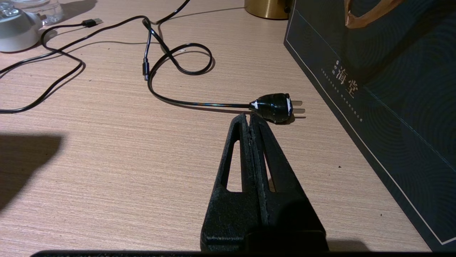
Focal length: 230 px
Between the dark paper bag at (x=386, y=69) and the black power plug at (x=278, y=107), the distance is 0.101 m.
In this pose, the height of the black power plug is 0.023 m.
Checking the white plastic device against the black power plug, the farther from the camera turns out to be the white plastic device.
